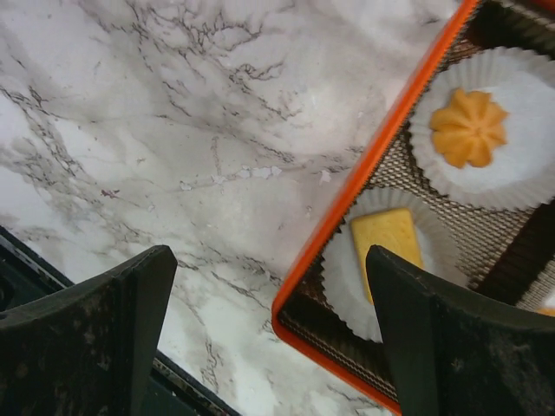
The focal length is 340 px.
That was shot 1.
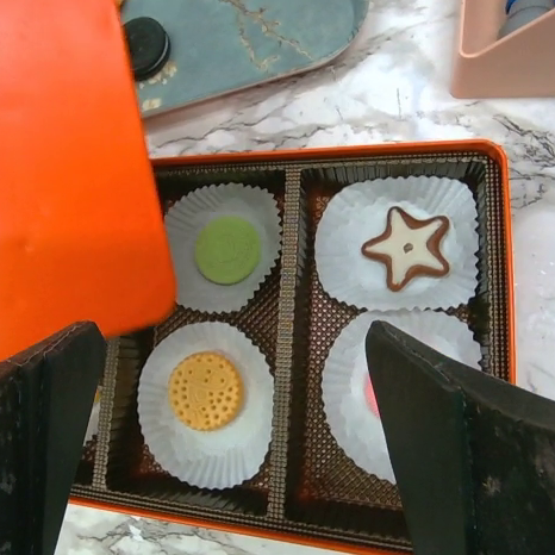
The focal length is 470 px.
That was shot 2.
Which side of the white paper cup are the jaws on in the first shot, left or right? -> Left.
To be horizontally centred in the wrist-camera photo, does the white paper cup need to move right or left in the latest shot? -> Right.
